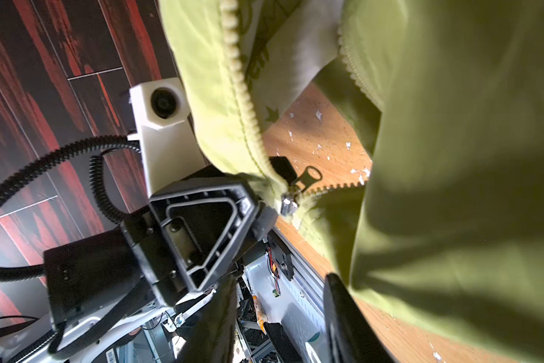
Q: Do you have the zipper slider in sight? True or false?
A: true
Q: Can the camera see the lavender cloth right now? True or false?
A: false
